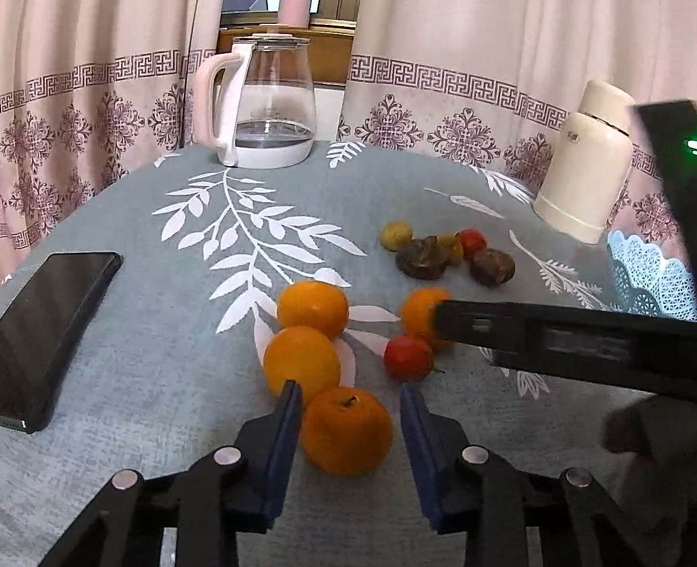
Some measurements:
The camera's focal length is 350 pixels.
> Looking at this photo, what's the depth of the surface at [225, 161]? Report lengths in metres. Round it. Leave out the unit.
0.44
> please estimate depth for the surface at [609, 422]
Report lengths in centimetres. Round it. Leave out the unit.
17
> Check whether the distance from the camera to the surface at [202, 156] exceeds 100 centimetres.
nope
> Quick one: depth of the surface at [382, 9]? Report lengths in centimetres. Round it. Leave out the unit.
46
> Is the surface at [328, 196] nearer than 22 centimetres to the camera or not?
nope
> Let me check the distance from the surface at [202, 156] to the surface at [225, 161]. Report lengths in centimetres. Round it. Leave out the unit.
6
